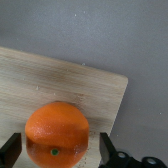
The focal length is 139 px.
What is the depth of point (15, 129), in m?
0.193
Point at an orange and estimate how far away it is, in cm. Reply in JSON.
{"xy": [57, 130], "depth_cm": 13.4}
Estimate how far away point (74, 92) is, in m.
0.181
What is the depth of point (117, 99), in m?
0.184
